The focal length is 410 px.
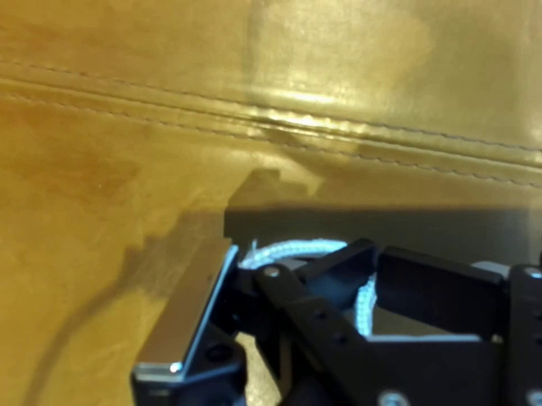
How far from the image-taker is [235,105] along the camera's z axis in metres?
0.153

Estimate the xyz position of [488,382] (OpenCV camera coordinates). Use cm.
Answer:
(4.2, 3.5, 7.8)

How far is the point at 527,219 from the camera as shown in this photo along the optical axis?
14.8 cm

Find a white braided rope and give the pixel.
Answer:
(299, 247)

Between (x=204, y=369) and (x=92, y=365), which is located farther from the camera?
(x=92, y=365)

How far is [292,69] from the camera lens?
148mm

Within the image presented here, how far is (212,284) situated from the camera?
114 millimetres

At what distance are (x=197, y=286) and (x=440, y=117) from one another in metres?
0.102

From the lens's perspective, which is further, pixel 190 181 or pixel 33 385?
pixel 33 385

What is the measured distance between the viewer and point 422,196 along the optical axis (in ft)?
0.497

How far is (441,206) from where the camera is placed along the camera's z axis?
0.151 metres

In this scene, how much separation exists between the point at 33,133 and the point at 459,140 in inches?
6.23

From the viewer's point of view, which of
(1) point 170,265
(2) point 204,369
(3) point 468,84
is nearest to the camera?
(2) point 204,369

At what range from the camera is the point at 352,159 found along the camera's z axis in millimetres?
152

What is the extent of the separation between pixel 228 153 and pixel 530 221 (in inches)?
4.55

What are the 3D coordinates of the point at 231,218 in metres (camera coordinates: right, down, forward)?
(-0.015, 0.006, 0.162)

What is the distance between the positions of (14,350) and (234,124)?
0.133 metres

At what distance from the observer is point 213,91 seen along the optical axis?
0.153 m
